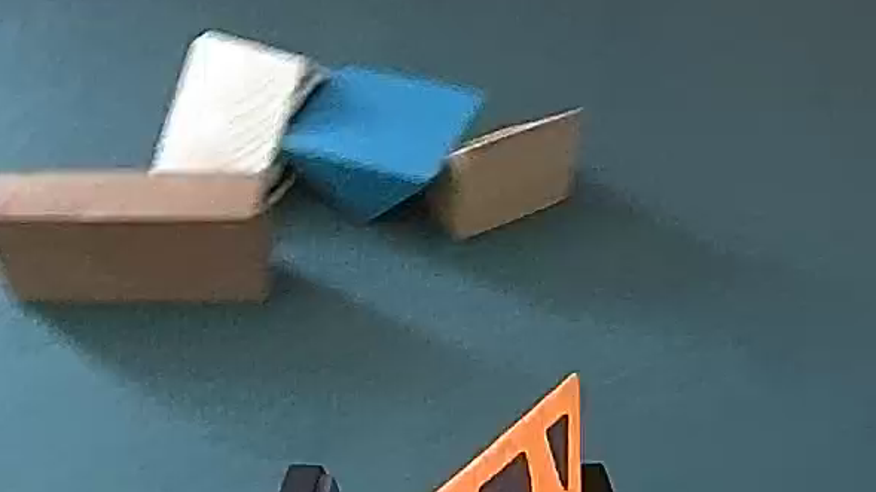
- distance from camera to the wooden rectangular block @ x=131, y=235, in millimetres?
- 171 mm
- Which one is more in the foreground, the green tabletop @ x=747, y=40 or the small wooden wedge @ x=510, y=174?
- The small wooden wedge
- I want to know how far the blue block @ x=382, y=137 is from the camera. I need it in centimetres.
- 19.6 cm
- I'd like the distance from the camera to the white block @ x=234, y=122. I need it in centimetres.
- 20.2 cm
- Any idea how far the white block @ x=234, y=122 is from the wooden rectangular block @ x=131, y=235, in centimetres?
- 4.2 cm
